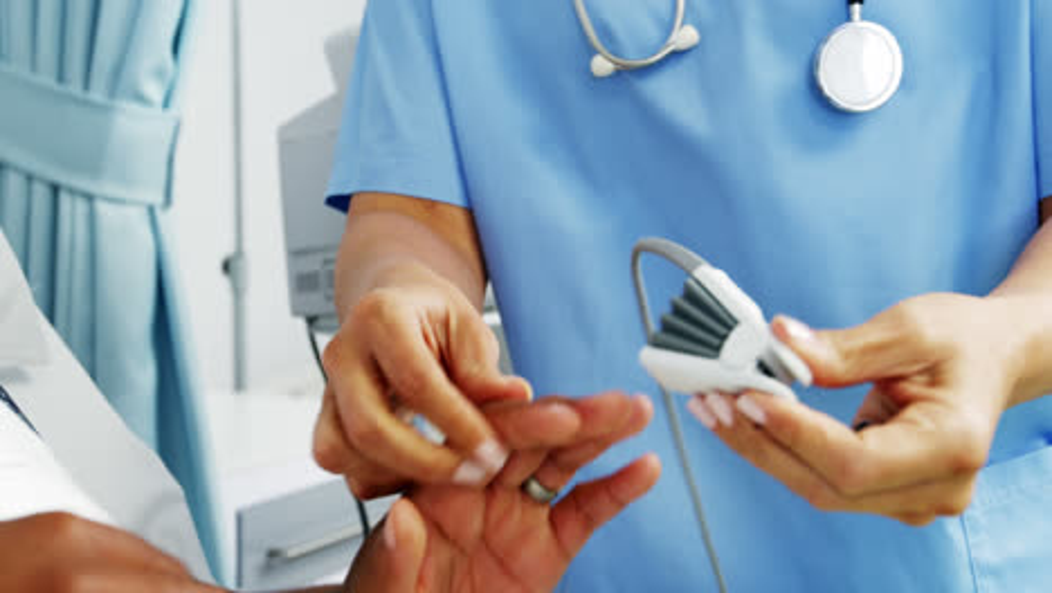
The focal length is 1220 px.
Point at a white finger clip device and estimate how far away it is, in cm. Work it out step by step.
Position in the image: (711, 333)
Endpoints: (632, 263), (794, 398)
Size in the image = √((794 − 632)² + (398 − 263)²) = 211 px
Physical size ≈ 8.0 cm
Depth = focal length × physical size / size in the image = 1220 × 8.0 / 211 = 46.3 cm
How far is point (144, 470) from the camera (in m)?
0.695
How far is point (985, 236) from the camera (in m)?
0.591
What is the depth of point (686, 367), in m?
0.460
